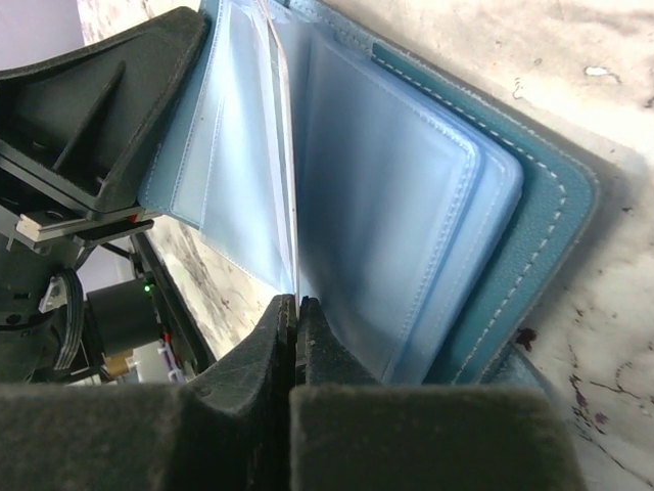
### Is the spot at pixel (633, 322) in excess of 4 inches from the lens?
no

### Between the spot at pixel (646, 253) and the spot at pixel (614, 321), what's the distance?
0.5 inches

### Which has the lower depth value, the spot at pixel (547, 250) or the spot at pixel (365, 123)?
the spot at pixel (547, 250)

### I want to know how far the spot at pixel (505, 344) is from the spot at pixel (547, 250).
0.9 inches

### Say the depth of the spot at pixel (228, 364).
3.4 inches

